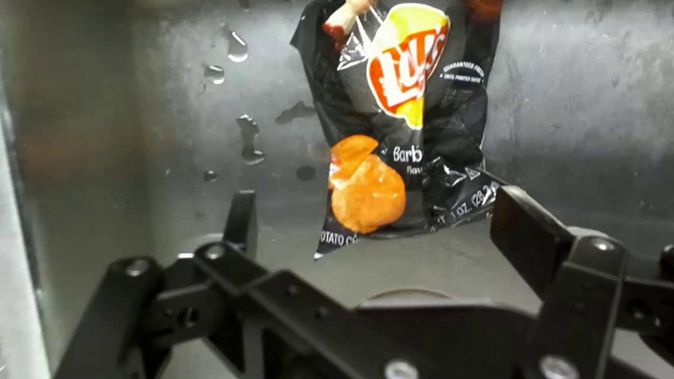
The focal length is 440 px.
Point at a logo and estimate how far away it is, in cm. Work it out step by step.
Pixel: (412, 34)
Endpoints: (388, 114), (419, 3)
Span in pixels = √((419 - 388)² + (114 - 3)²) = 115 px
Physical span ≈ 5.6 cm
Distance = focal length × physical span / span in pixels = 440 × 5.6 / 115 = 21.4 cm
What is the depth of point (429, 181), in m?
0.238
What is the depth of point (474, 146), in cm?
25.0
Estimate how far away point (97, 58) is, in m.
0.231
